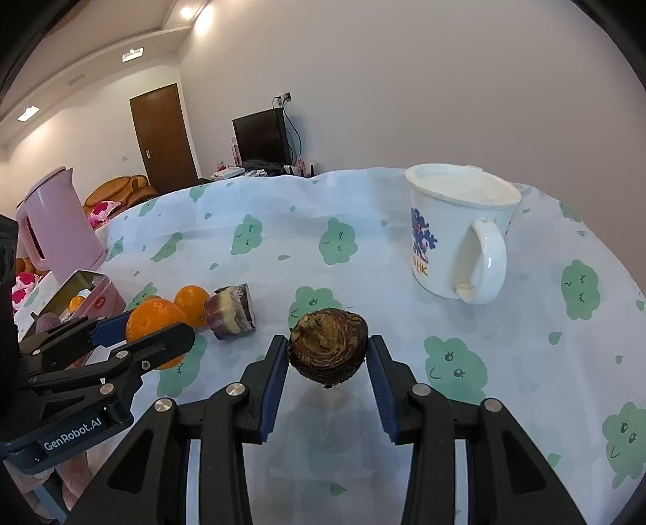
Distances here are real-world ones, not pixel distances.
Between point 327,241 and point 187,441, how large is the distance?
0.250 m

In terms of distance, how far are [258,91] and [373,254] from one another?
211.7 cm

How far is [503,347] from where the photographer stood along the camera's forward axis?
14.8 centimetres

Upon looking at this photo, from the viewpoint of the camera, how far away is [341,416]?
132mm

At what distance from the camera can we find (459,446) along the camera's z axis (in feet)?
0.342

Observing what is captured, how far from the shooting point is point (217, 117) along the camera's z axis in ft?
7.514

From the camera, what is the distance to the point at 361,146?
125.6cm

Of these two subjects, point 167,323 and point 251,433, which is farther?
point 167,323

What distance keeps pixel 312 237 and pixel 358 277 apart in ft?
0.297

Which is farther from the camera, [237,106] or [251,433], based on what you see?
[237,106]

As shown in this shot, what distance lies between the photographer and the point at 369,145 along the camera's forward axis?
1210 millimetres

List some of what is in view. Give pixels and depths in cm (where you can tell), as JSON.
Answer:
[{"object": "tin", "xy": [93, 295]}, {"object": "dark brown round fruit", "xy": [328, 347], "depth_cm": 11.0}, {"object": "pink kettle", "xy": [56, 225]}, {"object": "white printed mug", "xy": [456, 234], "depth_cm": 15.5}]

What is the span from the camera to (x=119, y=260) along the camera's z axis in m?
0.339

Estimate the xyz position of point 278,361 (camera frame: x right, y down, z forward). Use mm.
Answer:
(-20, 35, 98)

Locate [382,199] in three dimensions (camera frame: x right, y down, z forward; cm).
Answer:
(6.7, -9.5, 28.2)

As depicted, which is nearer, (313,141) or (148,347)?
(148,347)

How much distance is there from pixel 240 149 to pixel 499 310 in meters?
2.369

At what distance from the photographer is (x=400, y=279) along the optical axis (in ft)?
0.741
